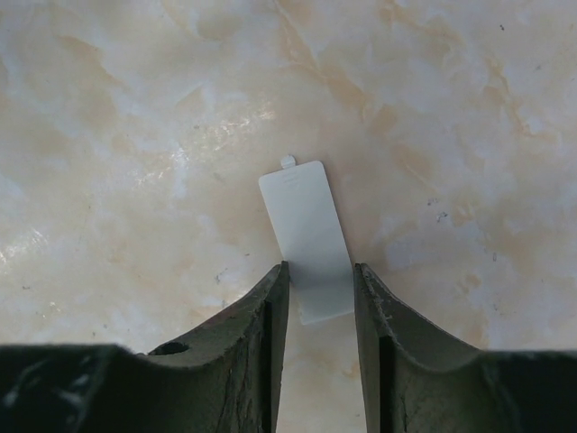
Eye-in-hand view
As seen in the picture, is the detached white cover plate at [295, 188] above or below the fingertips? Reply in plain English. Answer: In the picture, the detached white cover plate at [295, 188] is above the fingertips.
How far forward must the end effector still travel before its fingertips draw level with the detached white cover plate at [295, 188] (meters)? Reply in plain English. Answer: Looks like 0.020 metres.
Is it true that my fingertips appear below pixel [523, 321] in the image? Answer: No.
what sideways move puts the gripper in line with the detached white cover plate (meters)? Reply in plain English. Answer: Something like 0.009 metres to the left.
